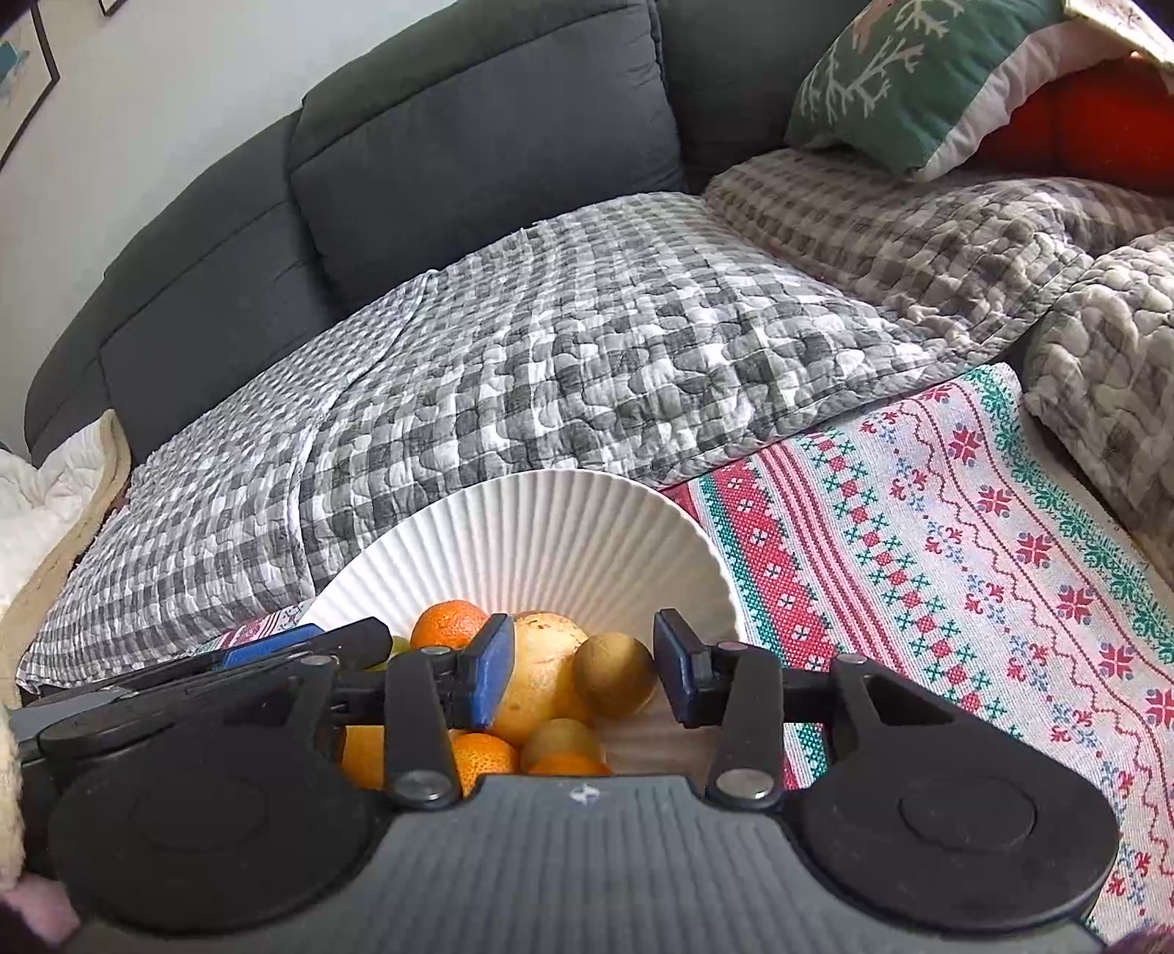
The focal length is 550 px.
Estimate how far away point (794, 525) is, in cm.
19.7
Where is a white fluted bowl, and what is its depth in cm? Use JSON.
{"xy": [529, 529], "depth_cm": 23.1}
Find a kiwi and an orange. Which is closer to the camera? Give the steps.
Kiwi: at (613, 676), depth: about 14.8 cm
Orange: at (448, 624), depth: about 20.0 cm
Compare the depths: 14.8 < 20.0
Answer: kiwi
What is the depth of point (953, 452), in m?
0.182
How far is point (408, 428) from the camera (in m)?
0.302
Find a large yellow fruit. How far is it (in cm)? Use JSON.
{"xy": [547, 676], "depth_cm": 16.1}
